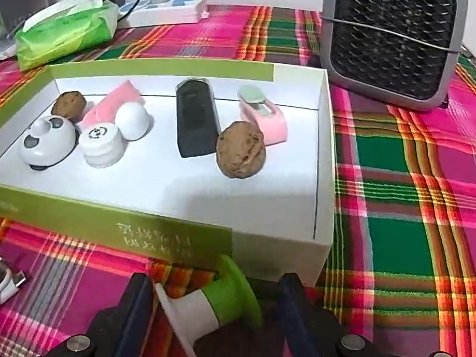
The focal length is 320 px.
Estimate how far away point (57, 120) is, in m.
0.209
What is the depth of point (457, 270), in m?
0.130
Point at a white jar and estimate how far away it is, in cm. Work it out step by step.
Position in the image: (100, 143)
Edges: (83, 155), (121, 134)
Apparent size = √((121 - 83)² + (155 - 134)²) = 43 px
True size ≈ 2.7 cm
Distance from the camera = focal length · true size / apparent size = 320 · 2.7 / 43 = 20.1 cm
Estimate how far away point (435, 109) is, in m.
0.231
